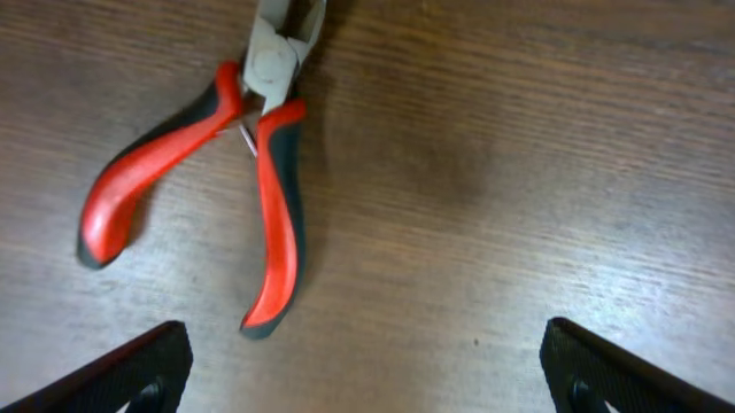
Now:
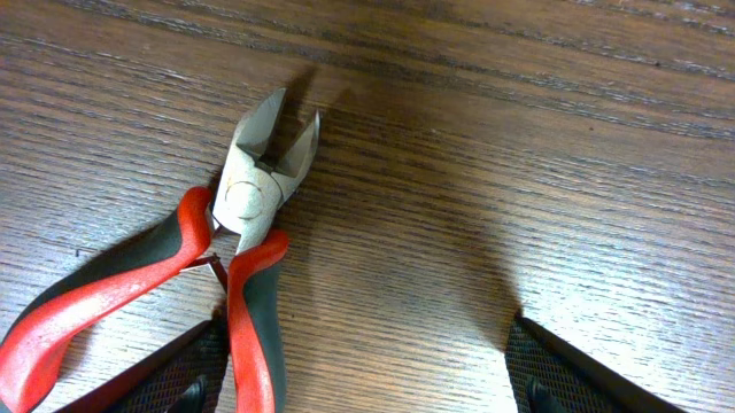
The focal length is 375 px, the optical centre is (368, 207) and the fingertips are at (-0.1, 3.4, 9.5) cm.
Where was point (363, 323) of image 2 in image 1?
[371, 190]
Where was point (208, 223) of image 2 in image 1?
[239, 88]
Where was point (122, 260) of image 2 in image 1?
[173, 123]
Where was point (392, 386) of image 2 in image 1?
[397, 250]
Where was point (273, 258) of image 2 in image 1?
[293, 118]
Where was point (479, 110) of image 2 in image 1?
out of view
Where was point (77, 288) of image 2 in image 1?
[141, 146]
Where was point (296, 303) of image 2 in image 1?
[313, 172]
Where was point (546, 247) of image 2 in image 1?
[530, 114]
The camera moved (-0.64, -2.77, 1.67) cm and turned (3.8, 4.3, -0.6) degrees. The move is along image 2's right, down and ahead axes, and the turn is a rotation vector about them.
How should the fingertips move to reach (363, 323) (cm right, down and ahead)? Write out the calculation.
Same point in image 1: (371, 190)
Lens distortion: small
With the camera's turn undone = (371, 190) rotated by (-3.8, -4.3, 0.6) degrees = (343, 215)
Disparity in y = 215 - 323 = -108 px
Pixels from centre = 215 - 207 = 8 px
Depth = (focal length · move down - pixels from centre · move ahead) / disparity = (375 · (-2.77) - 8 · 1.67) / (-108) = (-1038.75 - 13.36) / (-108) = -1052.11 / (-108) = 9.7 cm
Right of the camera = (x - centre x) · depth / focal length = (363 - 368) · 9.7 / 375 = -0.1 cm
Down from the camera = (y - centre y) · depth / focal length = (323 - 207) · 9.7 / 375 = 3.0 cm
From the fingertips = (right, down, depth) - fingertips = (-0.1, 3.0, 9.7) - (-0.1, 3.4, 9.5) = (0.0, -0.4, 0.2) cm
Between the fingers? yes
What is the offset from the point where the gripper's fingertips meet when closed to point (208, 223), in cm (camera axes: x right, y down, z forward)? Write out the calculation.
Same point in image 1: (239, 88)
Lens distortion: small
With the camera's turn undone = (239, 88) rotated by (-3.8, -4.3, 0.6) degrees = (211, 110)
Disparity in y = 110 - 223 = -113 px
Pixels from centre = 110 - 207 = -97 px
Depth = (focal length · move down - pixels from centre · move ahead) / disparity = (375 · (-2.77) - (-97) · 1.67) / (-113) = (-1038.75 - (-161.99)) / (-113) = -876.76 / (-113) = 7.8 cm
Right of the camera = (x - centre x) · depth / focal length = (208 - 368) · 7.8 / 375 = -3.3 cm
Down from the camera = (y - centre y) · depth / focal length = (223 - 207) · 7.8 / 375 = 0.3 cm
From the fingertips = (right, down, depth) - fingertips = (-3.3, 0.3, 7.8) - (-0.1, 3.4, 9.5) = (-3.2, -3.1, -1.7) cm
Between the fingers? no
